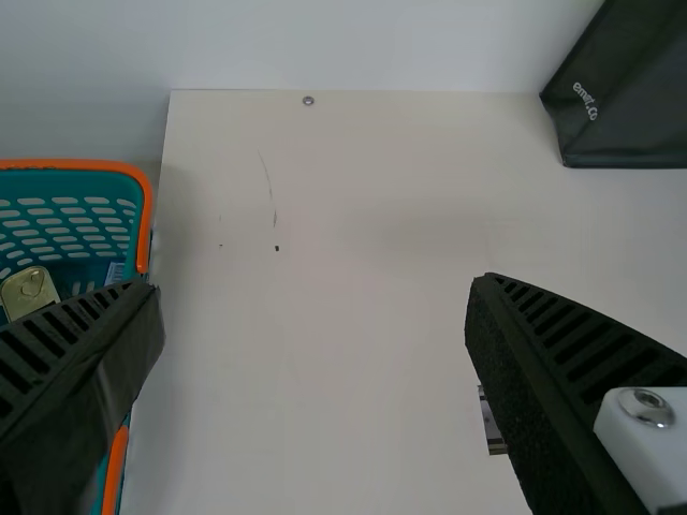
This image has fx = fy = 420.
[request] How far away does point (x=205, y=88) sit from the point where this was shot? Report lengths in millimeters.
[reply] Point (x=205, y=88) sits about 517 millimeters away.
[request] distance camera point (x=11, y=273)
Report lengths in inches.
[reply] Roughly 20.1 inches.
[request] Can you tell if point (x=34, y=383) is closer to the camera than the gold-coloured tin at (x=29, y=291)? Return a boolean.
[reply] True
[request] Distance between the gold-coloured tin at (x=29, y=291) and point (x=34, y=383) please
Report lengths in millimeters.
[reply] About 521 millimeters.
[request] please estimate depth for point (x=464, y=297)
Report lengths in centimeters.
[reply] It's 43.5 centimeters away.
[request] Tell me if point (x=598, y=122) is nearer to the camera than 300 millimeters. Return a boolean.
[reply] False
